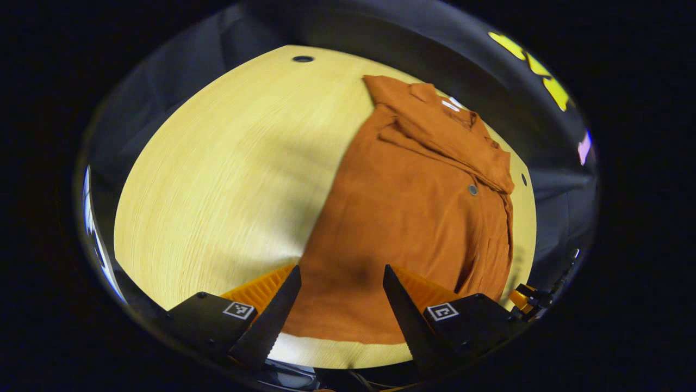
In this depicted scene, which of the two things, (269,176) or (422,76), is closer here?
(269,176)

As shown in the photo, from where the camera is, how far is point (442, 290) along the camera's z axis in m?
0.09

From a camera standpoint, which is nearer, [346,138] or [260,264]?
[260,264]

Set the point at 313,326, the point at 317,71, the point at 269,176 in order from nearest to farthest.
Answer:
the point at 313,326
the point at 269,176
the point at 317,71

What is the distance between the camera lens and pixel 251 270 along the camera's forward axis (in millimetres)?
154

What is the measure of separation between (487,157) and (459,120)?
126 millimetres

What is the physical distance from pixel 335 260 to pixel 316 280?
0.03 m

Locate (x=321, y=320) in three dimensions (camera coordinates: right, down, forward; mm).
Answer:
(-27, 147, 140)

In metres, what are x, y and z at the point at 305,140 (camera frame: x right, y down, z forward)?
(-0.054, -0.087, 0.214)

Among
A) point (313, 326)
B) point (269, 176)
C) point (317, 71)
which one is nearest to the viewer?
point (313, 326)

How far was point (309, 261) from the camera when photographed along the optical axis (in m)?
0.17

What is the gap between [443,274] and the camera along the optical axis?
7.28 inches

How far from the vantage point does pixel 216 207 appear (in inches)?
6.41

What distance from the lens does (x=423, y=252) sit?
19.1 cm

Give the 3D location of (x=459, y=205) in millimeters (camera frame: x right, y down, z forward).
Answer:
(174, 12, 228)

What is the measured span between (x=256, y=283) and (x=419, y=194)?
0.711ft

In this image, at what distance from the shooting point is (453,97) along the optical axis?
13.43 inches

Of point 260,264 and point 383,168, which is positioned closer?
point 260,264

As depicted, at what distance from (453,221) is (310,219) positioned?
0.20m

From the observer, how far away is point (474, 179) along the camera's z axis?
0.25 metres

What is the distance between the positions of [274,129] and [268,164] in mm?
62

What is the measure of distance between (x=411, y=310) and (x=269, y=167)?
0.21m

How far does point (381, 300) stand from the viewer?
0.16 m
